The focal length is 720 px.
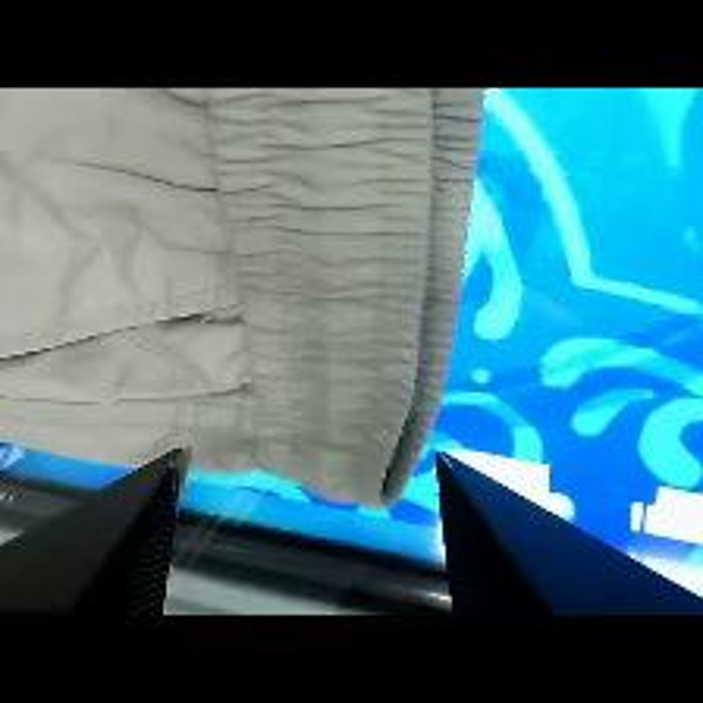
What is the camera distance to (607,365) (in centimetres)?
20.8

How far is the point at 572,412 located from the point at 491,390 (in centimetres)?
2.5

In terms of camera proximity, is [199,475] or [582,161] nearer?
[582,161]

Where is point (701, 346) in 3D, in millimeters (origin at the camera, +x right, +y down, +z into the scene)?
(108, -12, 197)

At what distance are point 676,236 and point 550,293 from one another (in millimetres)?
34

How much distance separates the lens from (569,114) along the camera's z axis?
0.608ft

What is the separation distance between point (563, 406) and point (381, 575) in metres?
0.091

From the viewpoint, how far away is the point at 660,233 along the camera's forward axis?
0.189 m

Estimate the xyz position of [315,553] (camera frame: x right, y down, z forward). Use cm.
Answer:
(0.4, 6.1, 26.7)

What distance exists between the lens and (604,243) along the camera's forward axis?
0.638 ft

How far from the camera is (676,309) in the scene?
7.68 inches

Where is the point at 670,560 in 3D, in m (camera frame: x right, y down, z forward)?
(0.113, 0.053, 0.224)

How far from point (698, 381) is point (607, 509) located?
0.049 metres

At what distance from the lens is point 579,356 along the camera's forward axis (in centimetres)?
20.9

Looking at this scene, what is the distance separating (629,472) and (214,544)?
152 mm

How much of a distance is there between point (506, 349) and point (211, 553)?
0.142 m

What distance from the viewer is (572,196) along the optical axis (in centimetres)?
19.2

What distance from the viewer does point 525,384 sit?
218 mm

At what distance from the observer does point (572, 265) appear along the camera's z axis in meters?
0.200
